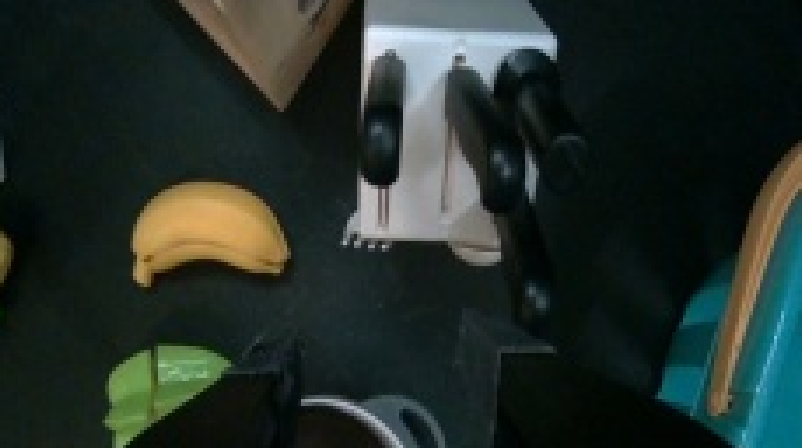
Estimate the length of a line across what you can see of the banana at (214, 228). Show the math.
Actual size ≈ 8.0 cm
Endpoints: (133, 237), (276, 222)
Apparent size = √((276 − 133)² + (237 − 222)²) = 144 px
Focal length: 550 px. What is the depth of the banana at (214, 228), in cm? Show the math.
Depth = focal length × actual size / apparent size = 550 × 8.0 / 144 = 30.6 cm
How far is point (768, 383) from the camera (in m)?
0.194
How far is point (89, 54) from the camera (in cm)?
33.2
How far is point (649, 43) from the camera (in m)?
0.317
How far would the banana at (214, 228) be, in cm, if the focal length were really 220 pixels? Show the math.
Depth = focal length × actual size / apparent size = 220 × 8.0 / 144 = 12.2 cm
